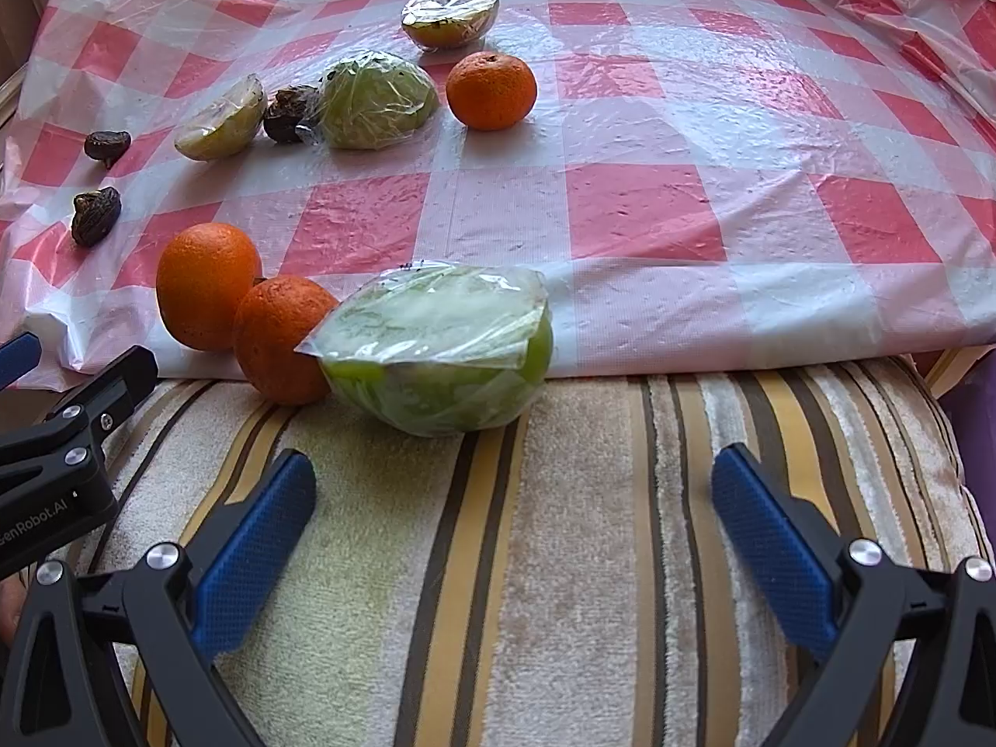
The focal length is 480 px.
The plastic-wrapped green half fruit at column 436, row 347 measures 5 cm across.
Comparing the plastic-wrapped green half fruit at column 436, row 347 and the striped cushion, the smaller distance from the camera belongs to the striped cushion.
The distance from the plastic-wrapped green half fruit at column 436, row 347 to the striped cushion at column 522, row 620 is 6 cm.
